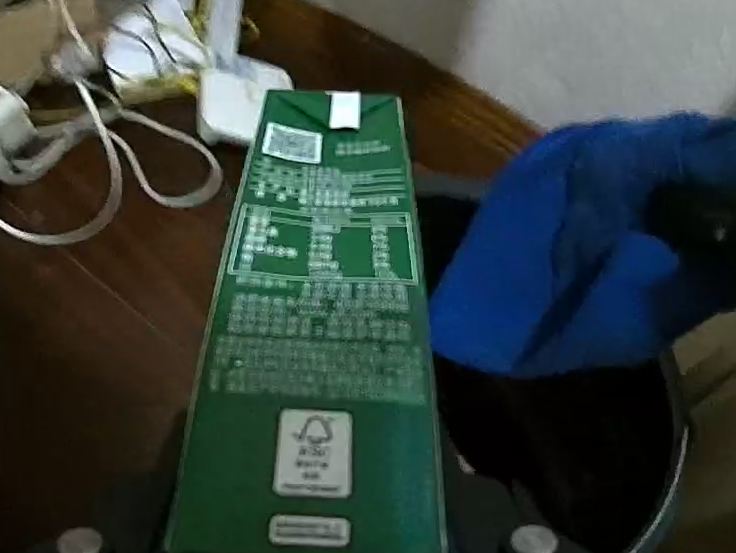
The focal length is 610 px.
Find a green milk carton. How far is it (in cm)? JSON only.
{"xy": [322, 332], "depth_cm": 10.4}
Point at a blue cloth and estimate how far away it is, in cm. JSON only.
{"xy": [590, 252], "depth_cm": 19.6}
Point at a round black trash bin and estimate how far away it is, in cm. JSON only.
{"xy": [665, 490], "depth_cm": 24.2}
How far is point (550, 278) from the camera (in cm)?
21.8
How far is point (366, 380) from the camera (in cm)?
9.7
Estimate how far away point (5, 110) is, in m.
0.573
